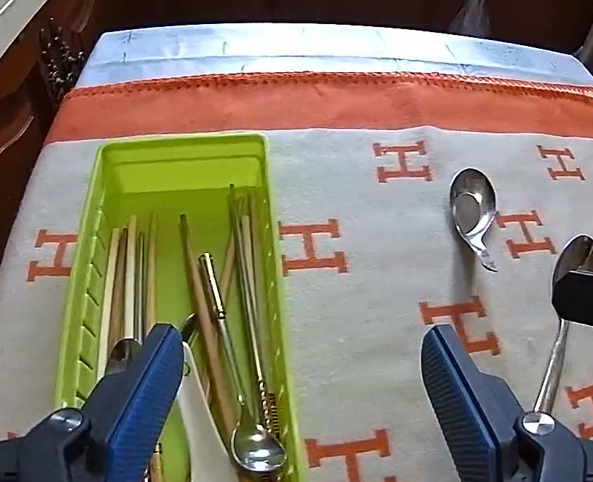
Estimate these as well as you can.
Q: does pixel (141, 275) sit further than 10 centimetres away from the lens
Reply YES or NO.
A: YES.
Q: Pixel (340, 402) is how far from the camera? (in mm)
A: ~244 millimetres.
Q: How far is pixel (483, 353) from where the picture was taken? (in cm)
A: ~26.5 centimetres.
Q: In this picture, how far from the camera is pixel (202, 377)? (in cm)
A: ~24.1 centimetres.
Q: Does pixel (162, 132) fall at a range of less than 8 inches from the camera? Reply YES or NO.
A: NO.
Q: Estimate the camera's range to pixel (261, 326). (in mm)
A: ~260 millimetres.
